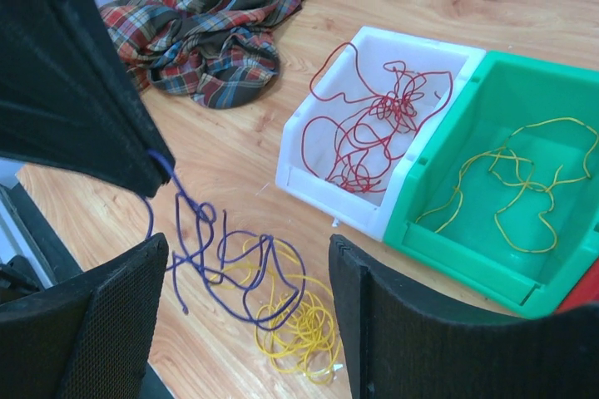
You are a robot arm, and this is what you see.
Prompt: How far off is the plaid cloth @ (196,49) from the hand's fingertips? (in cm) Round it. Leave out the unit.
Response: 42

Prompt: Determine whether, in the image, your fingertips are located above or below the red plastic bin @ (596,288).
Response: above

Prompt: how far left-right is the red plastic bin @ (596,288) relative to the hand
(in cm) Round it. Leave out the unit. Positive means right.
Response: +21

